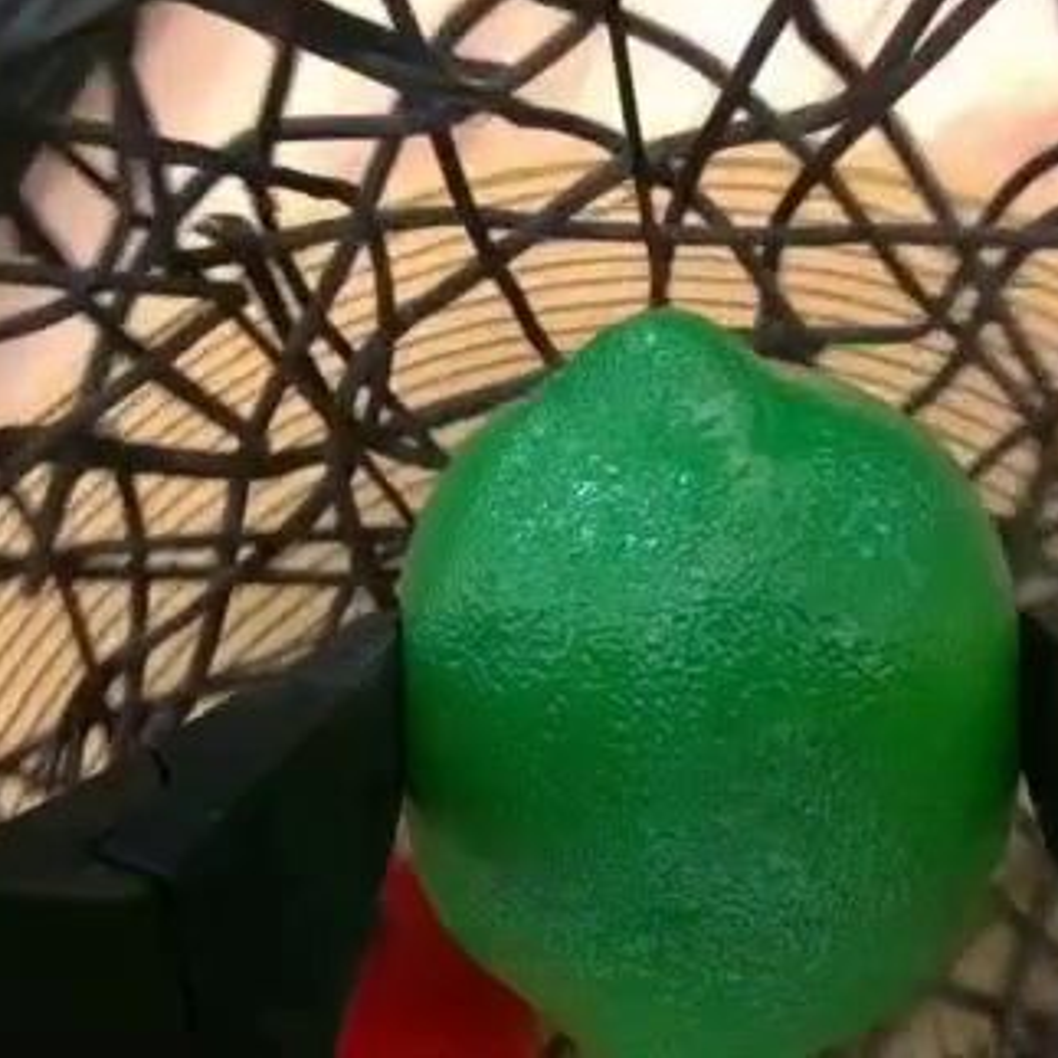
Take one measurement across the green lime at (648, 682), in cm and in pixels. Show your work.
Physical size ≈ 5.6 cm
Edges: (404, 682), (1017, 682)
Size in pixels = 1017 − 404 = 613 px
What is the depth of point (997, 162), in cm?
15.4
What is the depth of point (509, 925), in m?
0.096
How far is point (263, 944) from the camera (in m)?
0.075
